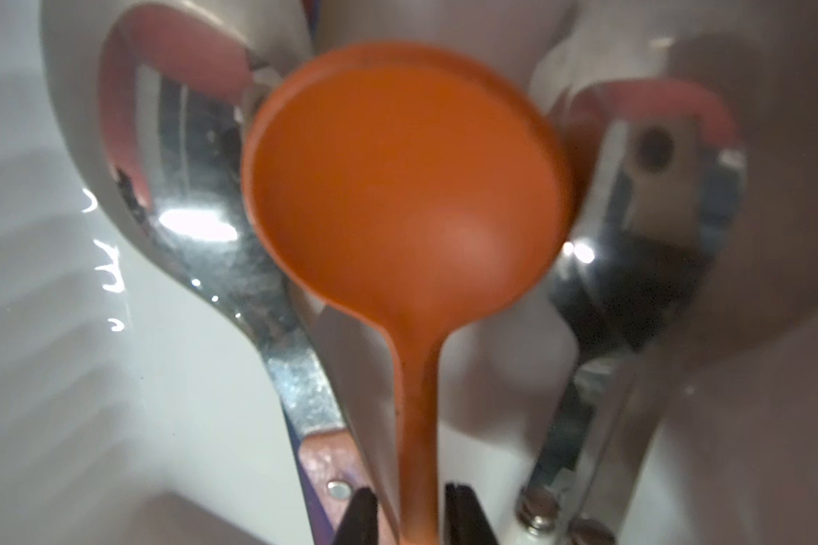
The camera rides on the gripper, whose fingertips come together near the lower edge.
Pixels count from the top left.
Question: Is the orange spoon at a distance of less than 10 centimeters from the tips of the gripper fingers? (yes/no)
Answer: yes

